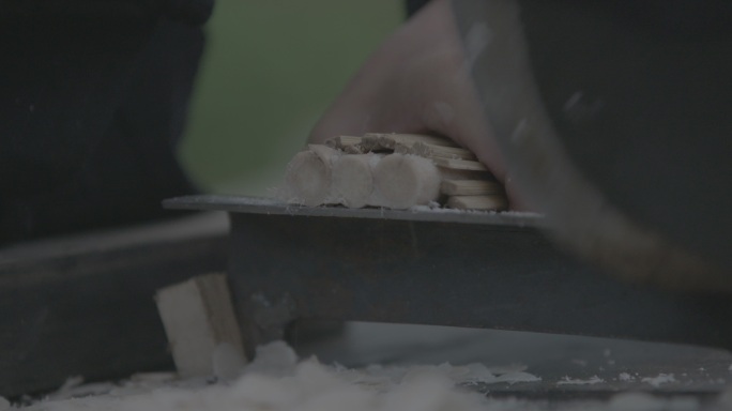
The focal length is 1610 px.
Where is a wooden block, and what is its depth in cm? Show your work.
Pixel: (200, 324)
Edges: (189, 279), (212, 375)
Size in pixels = √((212 - 189)² + (375 - 279)²) = 99 px
Actual size ≈ 5.2 cm
Depth = focal length × actual size / size in pixels = 1610 × 5.2 / 99 = 84.6 cm
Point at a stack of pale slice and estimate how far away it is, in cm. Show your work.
Pixel: (393, 174)
Edges: (288, 168), (502, 187)
Size in pixels = √((502 - 288)² + (187 - 168)²) = 215 px
Actual size ≈ 10.2 cm
Depth = focal length × actual size / size in pixels = 1610 × 10.2 / 215 = 76.4 cm
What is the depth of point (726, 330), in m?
0.680
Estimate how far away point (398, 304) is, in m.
0.793
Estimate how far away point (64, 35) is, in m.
0.853
